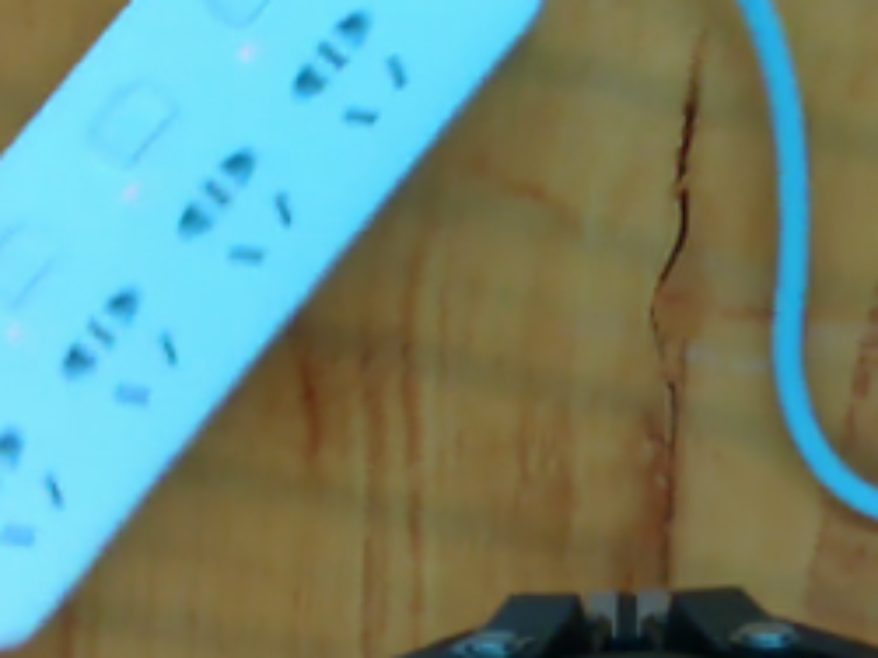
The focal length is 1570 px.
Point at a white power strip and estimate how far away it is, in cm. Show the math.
Location: (110, 281)
Edge pixels: (39, 116), (289, 319)
Apparent span = sqrt((289 - 39)**2 + (319 - 116)**2) = 322 px
True span ~ 7.5 cm
Distance from the camera = focal length * true span / apparent span = 1570 * 7.5 / 322 = 36.6 cm
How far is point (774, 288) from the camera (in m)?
0.41
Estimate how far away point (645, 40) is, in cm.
40.7
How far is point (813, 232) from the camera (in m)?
0.41
